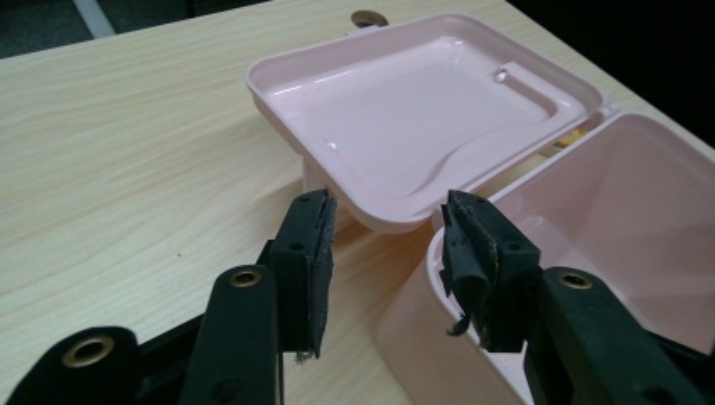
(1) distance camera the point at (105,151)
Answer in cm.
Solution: The depth is 29.9 cm.
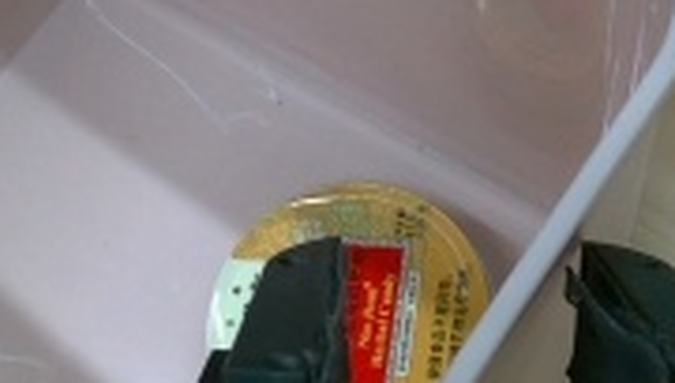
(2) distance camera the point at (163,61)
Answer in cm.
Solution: The depth is 26.7 cm.
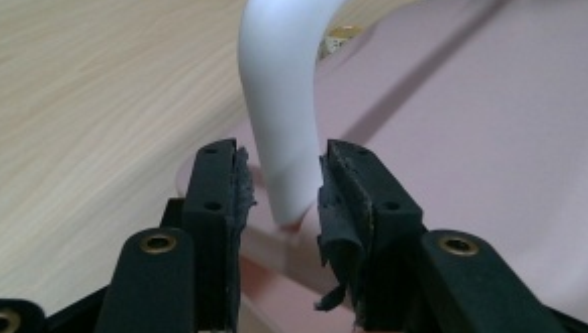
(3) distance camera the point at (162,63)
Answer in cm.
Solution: The depth is 42.2 cm.
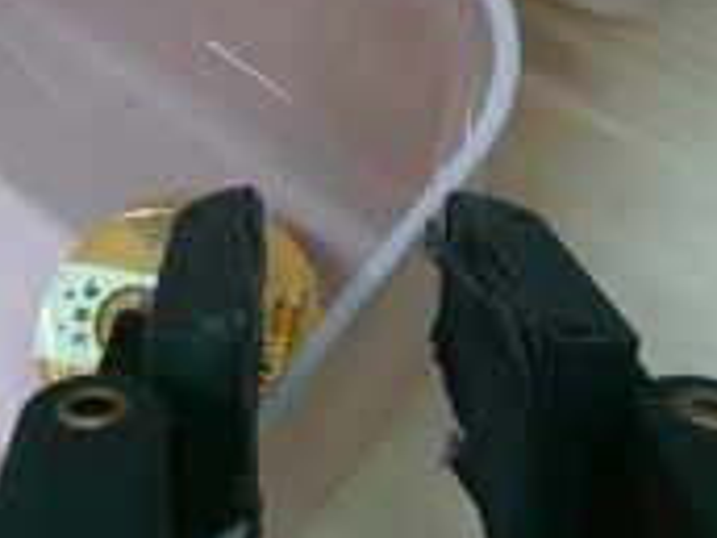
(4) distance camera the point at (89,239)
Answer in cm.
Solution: The depth is 22.1 cm.
